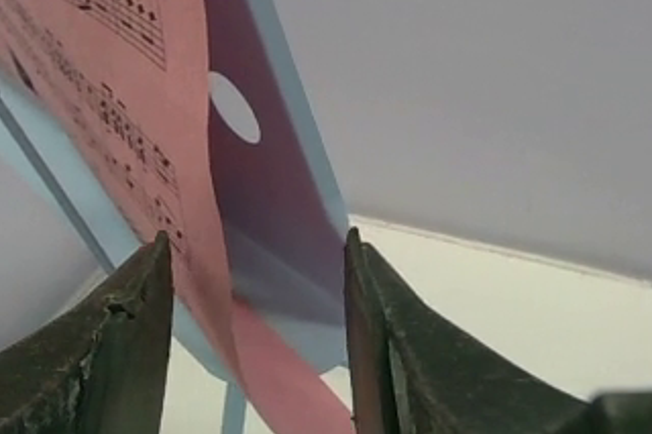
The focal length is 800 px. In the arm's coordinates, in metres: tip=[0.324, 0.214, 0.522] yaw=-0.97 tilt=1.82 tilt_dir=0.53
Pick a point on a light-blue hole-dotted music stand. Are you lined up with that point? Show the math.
Light-blue hole-dotted music stand: pixel (288, 221)
Where the gripper would land, going straight down: (258, 258)
Offset right in the picture ≈ 0.000 m
Offset up in the picture ≈ 0.032 m
Picture right, in the arm's axes = (cos(yaw), sin(yaw)) = (cos(-0.97), sin(-0.97)) = (0.565, -0.825)
Picture up, in the arm's axes = (-sin(yaw), cos(yaw)) = (0.825, 0.565)
Move = offset right · picture right + offset up · picture up = 0.000 · (0.565, -0.825) + 0.032 · (0.825, 0.565) = (0.026, 0.018) m
New position = tip + move = (0.324, 0.214) + (0.026, 0.018) = (0.350, 0.232) m
Length of the move = √(0.026² + 0.018²) = 0.032 m
Lined up (within 0.02 m)? 0.032 ≥ 0.02, so no
